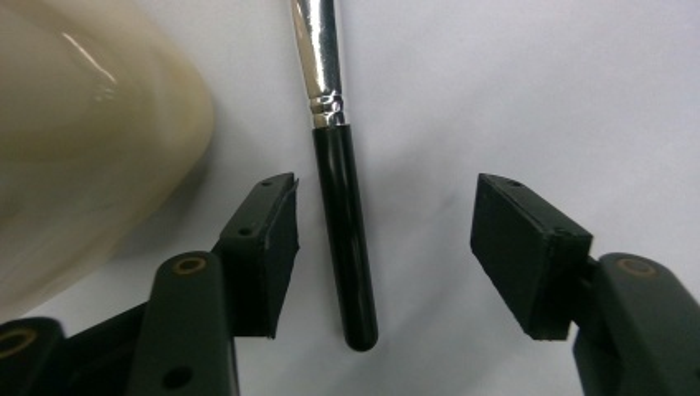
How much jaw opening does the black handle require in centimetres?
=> 1.1
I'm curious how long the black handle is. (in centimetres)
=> 7.3
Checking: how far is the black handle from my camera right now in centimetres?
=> 10.9
